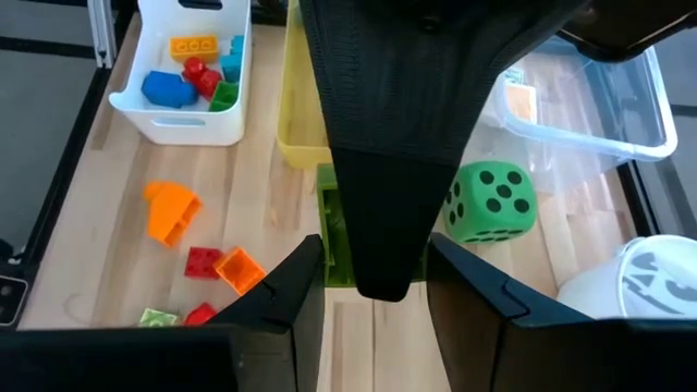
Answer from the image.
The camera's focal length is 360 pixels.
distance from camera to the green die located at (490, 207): 37cm
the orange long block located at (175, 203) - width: 6cm
